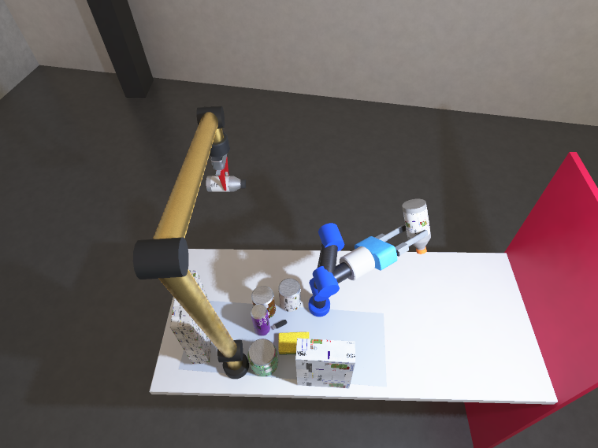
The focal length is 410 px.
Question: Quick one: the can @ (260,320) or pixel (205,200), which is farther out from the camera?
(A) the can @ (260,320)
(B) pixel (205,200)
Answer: B

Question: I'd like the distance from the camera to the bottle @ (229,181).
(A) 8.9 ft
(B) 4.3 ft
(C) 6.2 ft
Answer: B

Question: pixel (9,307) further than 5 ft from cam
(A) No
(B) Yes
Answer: B

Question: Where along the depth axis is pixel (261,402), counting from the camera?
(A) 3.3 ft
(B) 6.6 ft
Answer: B

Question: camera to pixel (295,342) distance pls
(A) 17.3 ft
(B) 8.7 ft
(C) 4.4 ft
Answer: C

